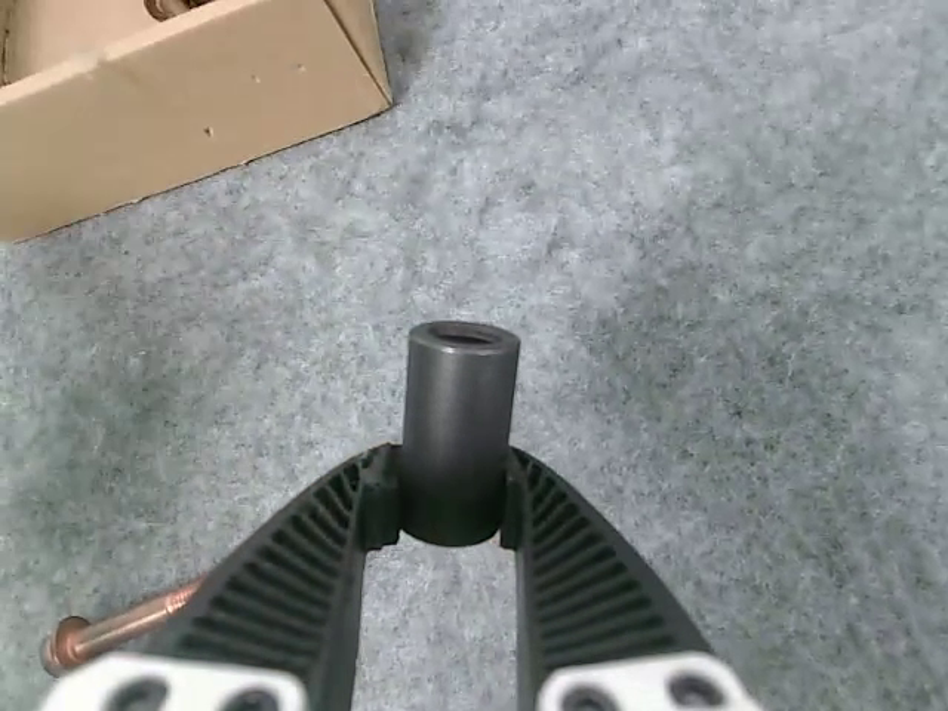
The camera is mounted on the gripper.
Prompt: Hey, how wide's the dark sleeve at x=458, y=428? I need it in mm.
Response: 19 millimeters.

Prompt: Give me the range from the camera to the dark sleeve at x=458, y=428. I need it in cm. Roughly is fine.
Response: 12 centimeters.

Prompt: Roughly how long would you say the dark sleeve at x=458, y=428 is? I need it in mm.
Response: 42 millimeters.

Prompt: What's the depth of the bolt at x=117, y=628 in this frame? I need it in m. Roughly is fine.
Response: 0.22 meters.

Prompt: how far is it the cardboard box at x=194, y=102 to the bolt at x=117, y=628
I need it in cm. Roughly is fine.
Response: 18 centimeters.

